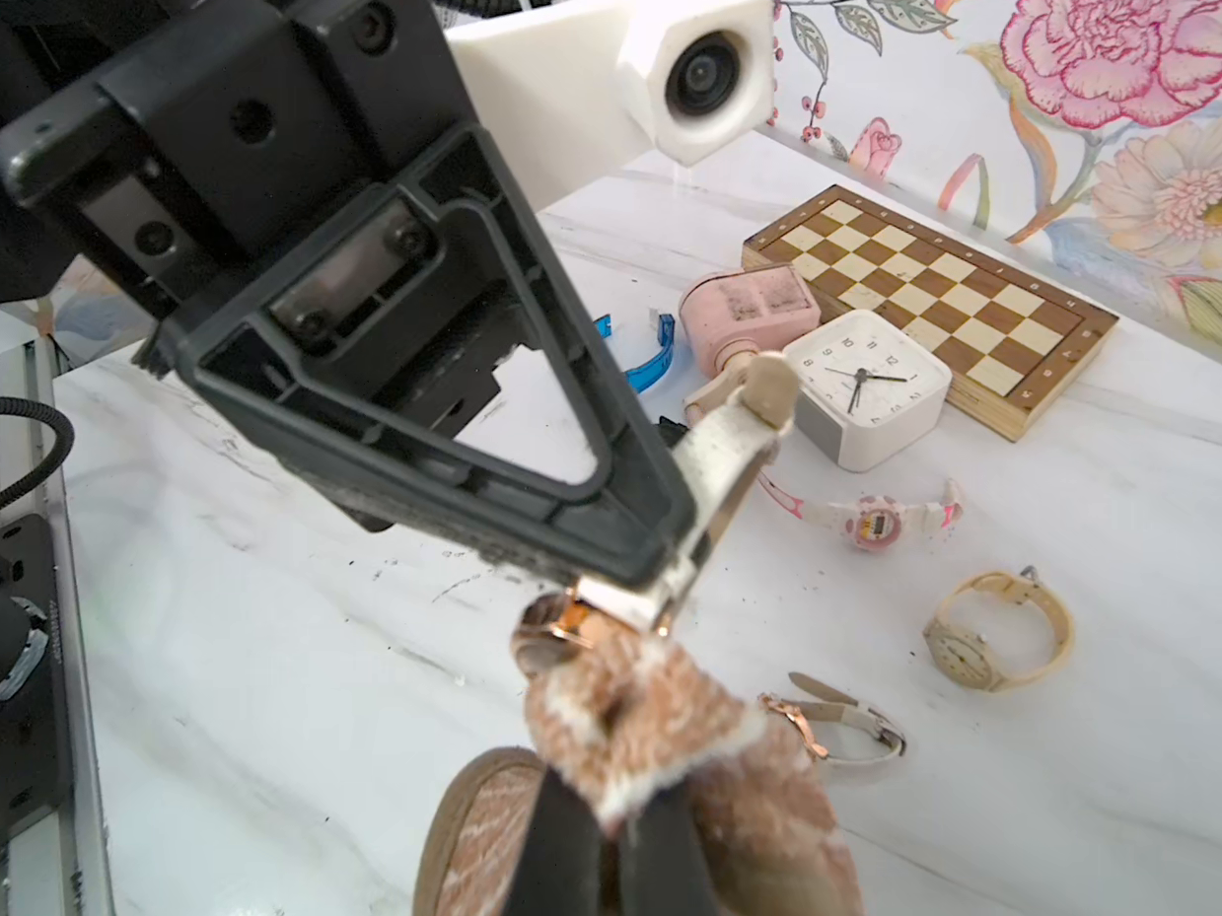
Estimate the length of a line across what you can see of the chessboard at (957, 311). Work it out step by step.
Real size ~ 24.4 cm
Endpoints: (793, 209), (1069, 382)
Size in pixels = sqrt((1069 - 793)**2 + (382 - 209)**2) = 326 px
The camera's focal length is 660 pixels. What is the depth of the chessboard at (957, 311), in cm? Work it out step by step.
Depth = focal length * real size / size in pixels = 660 * 24.4 / 326 = 49.4 cm
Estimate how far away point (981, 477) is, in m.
0.42
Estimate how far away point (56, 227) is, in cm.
9.3
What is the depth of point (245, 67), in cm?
9.7
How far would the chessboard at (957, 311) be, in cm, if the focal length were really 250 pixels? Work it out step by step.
Depth = focal length * real size / size in pixels = 250 * 24.4 / 326 = 18.7 cm
